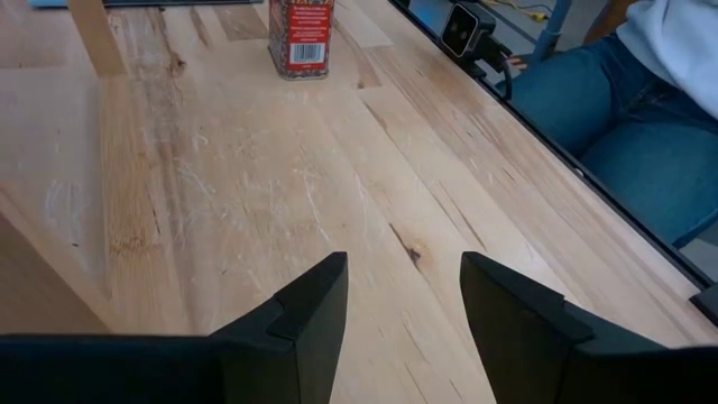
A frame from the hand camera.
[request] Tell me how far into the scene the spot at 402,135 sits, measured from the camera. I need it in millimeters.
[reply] Approx. 323 millimetres
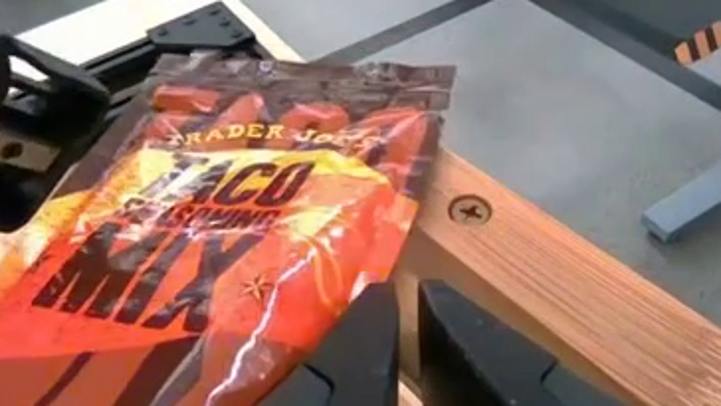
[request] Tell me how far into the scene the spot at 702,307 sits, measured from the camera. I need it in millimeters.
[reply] Approx. 1115 millimetres
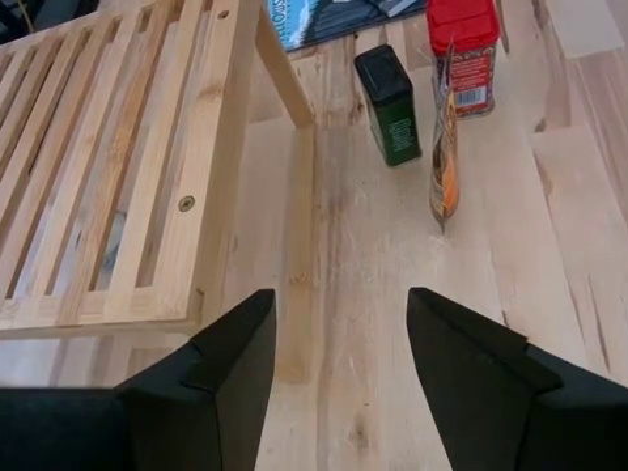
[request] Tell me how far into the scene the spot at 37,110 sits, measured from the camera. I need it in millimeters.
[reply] Approx. 286 millimetres
